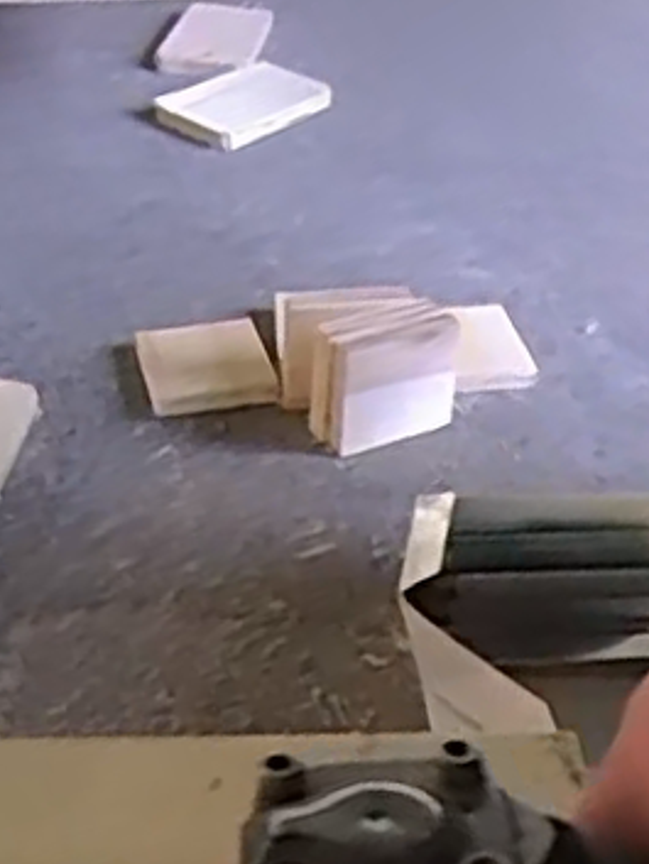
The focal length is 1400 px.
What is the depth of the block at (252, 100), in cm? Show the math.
Edge pixels: (171, 130), (317, 80)
Physical size ≈ 12.8 cm
Size in the image = √((317 - 171)² + (130 - 80)²) = 154 px
Distance from the camera = focal length × physical size / size in the image = 1400 × 12.8 / 154 = 116.4 cm
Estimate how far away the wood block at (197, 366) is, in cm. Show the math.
Edge pixels: (141, 377), (271, 359)
Physical size ≈ 8.0 cm
Size in the image = √((271 - 141)² + (377 - 359)²) = 131 px
Distance from the camera = focal length × physical size / size in the image = 1400 × 8.0 / 131 = 85.5 cm
